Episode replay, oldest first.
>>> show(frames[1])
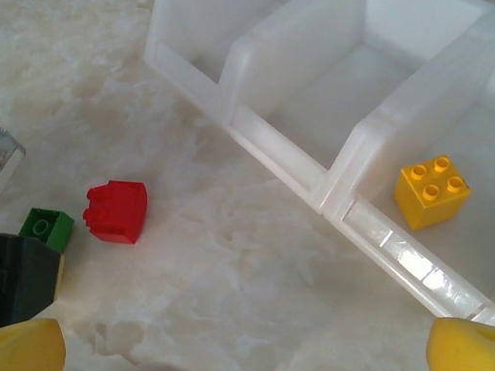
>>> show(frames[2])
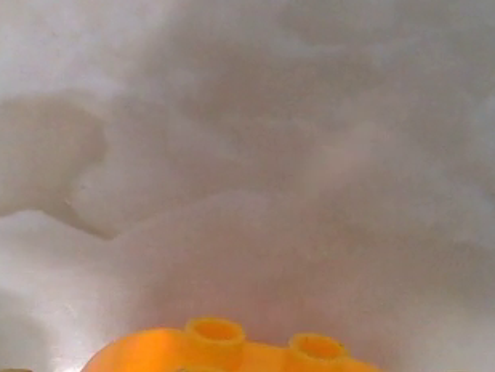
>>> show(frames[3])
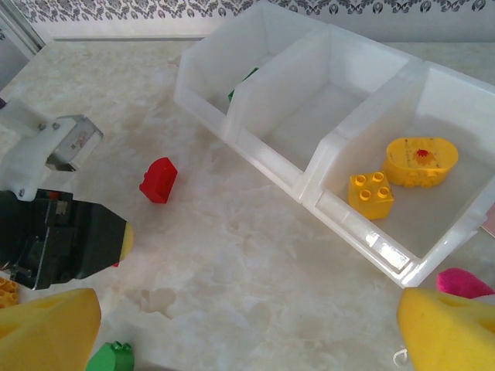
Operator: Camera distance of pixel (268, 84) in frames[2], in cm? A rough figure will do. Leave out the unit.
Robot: 12
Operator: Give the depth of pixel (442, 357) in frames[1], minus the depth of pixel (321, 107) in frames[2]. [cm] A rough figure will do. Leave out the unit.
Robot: -3
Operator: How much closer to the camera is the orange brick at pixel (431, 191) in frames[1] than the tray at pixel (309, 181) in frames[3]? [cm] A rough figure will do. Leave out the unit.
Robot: 4
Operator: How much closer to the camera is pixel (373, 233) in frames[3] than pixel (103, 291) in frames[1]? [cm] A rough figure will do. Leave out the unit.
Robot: 4
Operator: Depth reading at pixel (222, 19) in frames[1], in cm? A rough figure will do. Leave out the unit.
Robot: 40
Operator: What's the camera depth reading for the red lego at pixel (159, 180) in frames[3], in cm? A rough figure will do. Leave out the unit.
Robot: 35
